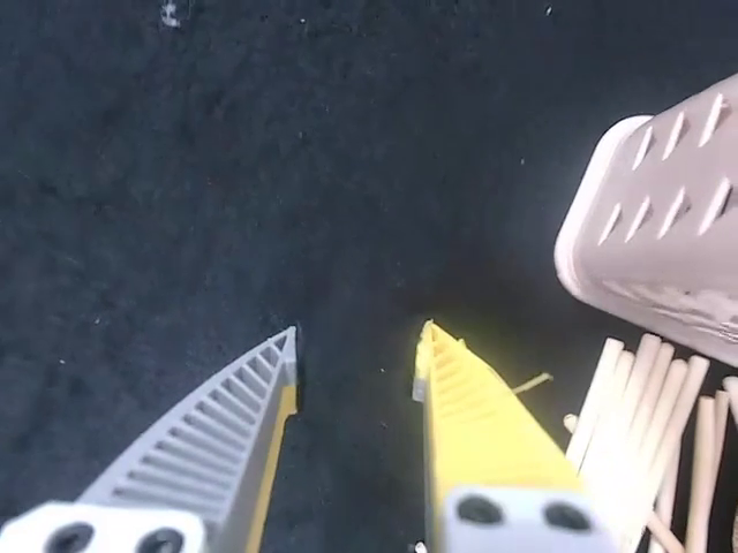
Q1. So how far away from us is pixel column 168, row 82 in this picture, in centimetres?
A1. Roughly 19.7 cm

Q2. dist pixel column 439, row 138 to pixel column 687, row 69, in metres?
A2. Roughly 0.095 m

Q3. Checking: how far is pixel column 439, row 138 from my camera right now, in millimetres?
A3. Roughly 195 mm

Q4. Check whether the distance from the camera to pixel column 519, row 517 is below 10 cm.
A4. Yes

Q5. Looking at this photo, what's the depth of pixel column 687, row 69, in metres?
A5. Roughly 0.194 m

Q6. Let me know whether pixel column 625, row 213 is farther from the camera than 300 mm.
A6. No

